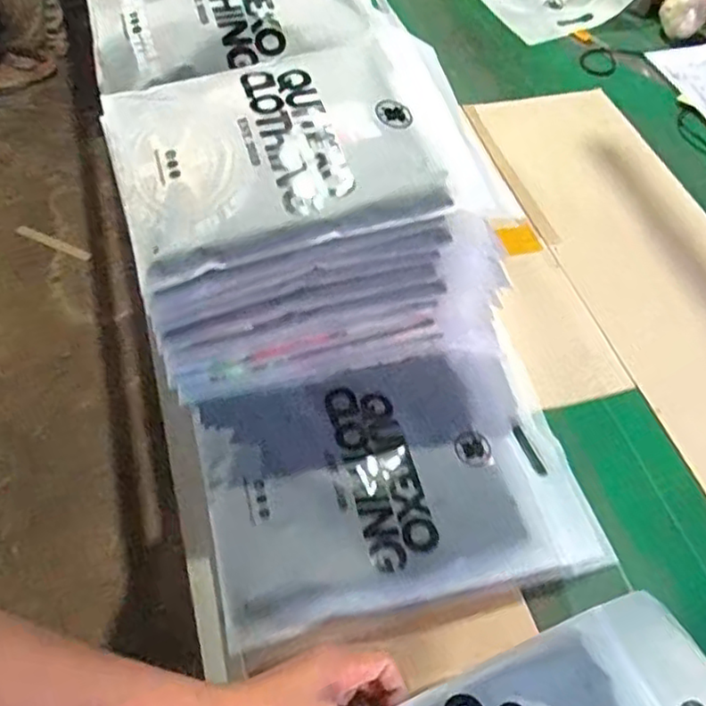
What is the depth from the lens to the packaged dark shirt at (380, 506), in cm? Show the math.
Edge pixels: (211, 530), (561, 450)
Actual span parallel to the image plane ≈ 35.3 cm
Span in the image = √((561 - 211)² + (530 - 450)²) = 359 px
Focal length ≈ 650 px
Distance from the camera = focal length × actual span / span in the image = 650 × 35.3 / 359 = 63.9 cm
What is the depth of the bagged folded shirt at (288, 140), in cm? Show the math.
Edge pixels: (120, 200), (463, 119)
Actual span parallel to the image plane ≈ 33.5 cm
Span in the image = √((463 - 120)² + (200 - 119)²) = 352 px
Distance from the camera = focal length × actual span / span in the image = 650 × 33.5 / 352 = 61.9 cm
